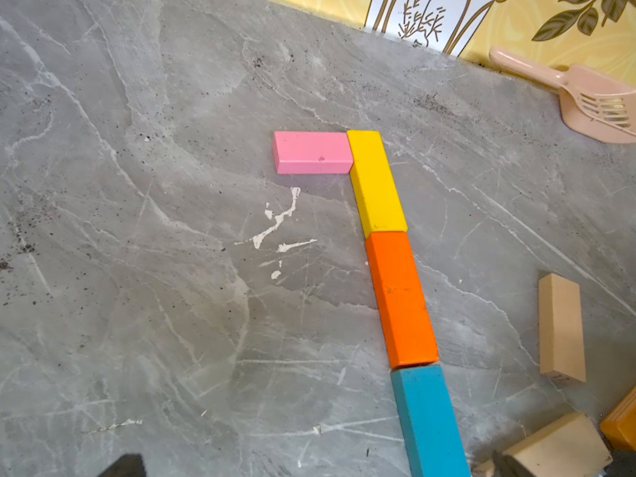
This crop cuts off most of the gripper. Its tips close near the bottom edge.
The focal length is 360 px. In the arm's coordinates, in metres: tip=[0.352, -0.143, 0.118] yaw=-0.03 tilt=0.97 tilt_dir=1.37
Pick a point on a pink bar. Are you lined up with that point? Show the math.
Pink bar: at (306, 152)
Going straight down, the gripper lands at: (263, 474)
Error right in the picture ≈ 0.019 m
Error up in the picture ≈ 0.204 m
Picture right, in the arm's axes = (cos(yaw), sin(yaw)) = (cos(-0.03), sin(-0.03)) = (1.000, -0.030)
Picture up, in the arm's axes = (-sin(yaw), cos(yaw)) = (0.030, 1.000)
Move = error right × picture right + error up × picture up = 0.019 × (1.000, -0.030) + 0.204 × (0.030, 1.000) = (0.025, 0.203) m
New position = tip + move = (0.352, -0.143) + (0.025, 0.203) = (0.377, 0.060) m
Distance to move = √(0.025² + 0.203²) = 0.205 m
Lined up (within 0.02 m)? 0.205 ≥ 0.02, so no
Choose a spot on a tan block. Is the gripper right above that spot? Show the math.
Tan block: at (560, 322)
Going straight down, the gripper lands at: (263, 474)
Error right in the picture ≈ 0.210 m
Error up in the picture ≈ 0.091 m
Picture right, in the arm's axes = (cos(yaw), sin(yaw)) = (cos(-0.03), sin(-0.03)) = (1.000, -0.030)
Picture up, in the arm's axes = (-sin(yaw), cos(yaw)) = (0.030, 1.000)
Move = error right × picture right + error up × picture up = 0.210 × (1.000, -0.030) + 0.091 × (0.030, 1.000) = (0.213, 0.085) m
New position = tip + move = (0.352, -0.143) + (0.213, 0.085) = (0.565, -0.058) m
Distance to move = √(0.213² + 0.085²) = 0.229 m
Lined up (within 0.02 m)? 0.229 ≥ 0.02, so no
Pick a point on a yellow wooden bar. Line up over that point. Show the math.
Yellow wooden bar: at (380, 210)
Going straight down, the gripper lands at: (263, 474)
Error right in the picture ≈ 0.076 m
Error up in the picture ≈ 0.163 m
Picture right, in the arm's axes = (cos(yaw), sin(yaw)) = (cos(-0.03), sin(-0.03)) = (1.000, -0.030)
Picture up, in the arm's axes = (-sin(yaw), cos(yaw)) = (0.030, 1.000)
Move = error right × picture right + error up × picture up = 0.076 × (1.000, -0.030) + 0.163 × (0.030, 1.000) = (0.081, 0.161) m
New position = tip + move = (0.352, -0.143) + (0.081, 0.161) = (0.433, 0.018) m
Distance to move = √(0.081² + 0.161²) = 0.180 m
Lined up before moving (within 0.02 m)? 0.180 ≥ 0.02, so no
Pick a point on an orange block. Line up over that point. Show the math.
Orange block: at (412, 349)
Going straight down, the gripper lands at: (263, 474)
Error right in the picture ≈ 0.089 m
Error up in the picture ≈ 0.066 m
Picture right, in the arm's axes = (cos(yaw), sin(yaw)) = (cos(-0.03), sin(-0.03)) = (1.000, -0.030)
Picture up, in the arm's axes = (-sin(yaw), cos(yaw)) = (0.030, 1.000)
Move = error right × picture right + error up × picture up = 0.089 × (1.000, -0.030) + 0.066 × (0.030, 1.000) = (0.091, 0.063) m
New position = tip + move = (0.352, -0.143) + (0.091, 0.063) = (0.443, -0.080) m
Distance to move = √(0.091² + 0.063²) = 0.111 m
Lined up before moving (within 0.02 m)? 0.111 ≥ 0.02, so no
